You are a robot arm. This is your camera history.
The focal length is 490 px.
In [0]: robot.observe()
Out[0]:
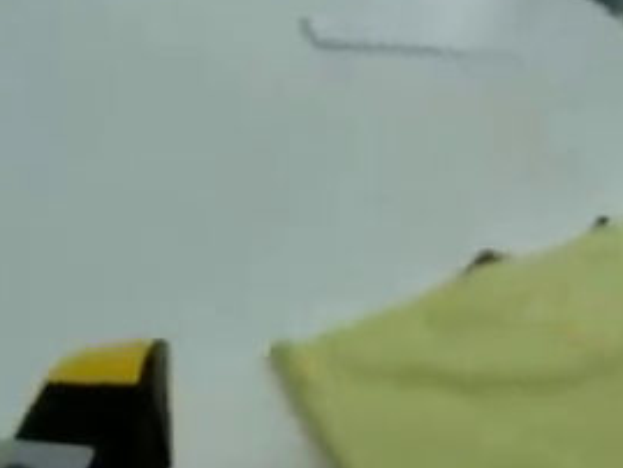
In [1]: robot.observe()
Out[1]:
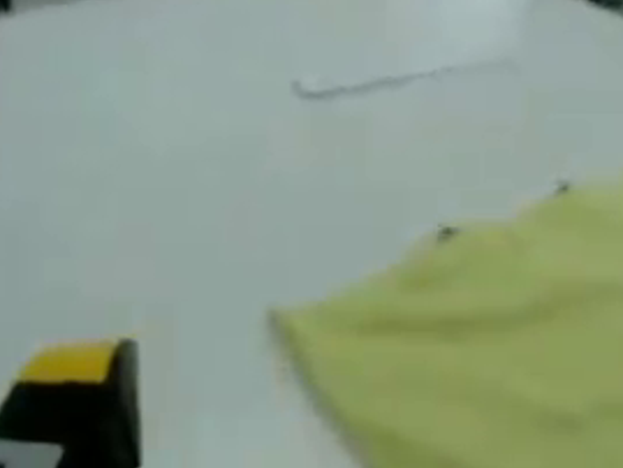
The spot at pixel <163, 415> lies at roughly 9.4 inches from the camera.
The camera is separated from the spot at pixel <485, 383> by 9.6 inches.
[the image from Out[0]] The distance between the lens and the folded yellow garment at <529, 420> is 8.1 inches.
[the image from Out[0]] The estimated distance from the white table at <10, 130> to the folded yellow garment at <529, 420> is 12.7 inches.
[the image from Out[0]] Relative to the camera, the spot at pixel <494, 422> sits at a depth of 8.0 inches.
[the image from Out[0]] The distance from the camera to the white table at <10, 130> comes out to 10.2 inches.
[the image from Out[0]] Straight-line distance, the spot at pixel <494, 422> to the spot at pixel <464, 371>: 1.1 inches.
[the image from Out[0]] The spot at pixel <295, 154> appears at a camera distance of 12.0 inches.
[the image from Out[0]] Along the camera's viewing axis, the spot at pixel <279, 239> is 10.1 inches out.
